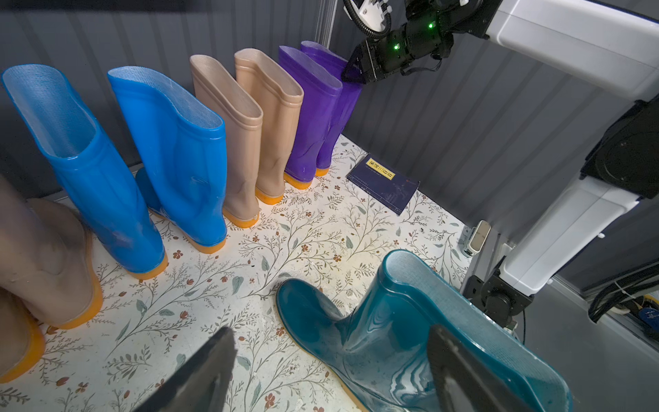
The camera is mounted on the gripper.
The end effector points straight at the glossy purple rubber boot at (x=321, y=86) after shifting 0.014 metres to the left and 0.079 metres up.
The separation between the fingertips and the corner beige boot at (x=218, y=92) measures 0.332 metres.
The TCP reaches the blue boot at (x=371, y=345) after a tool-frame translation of 0.047 metres to the right, 0.157 metres down and 0.100 metres forward.
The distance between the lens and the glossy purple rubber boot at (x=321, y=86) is 0.416 metres.
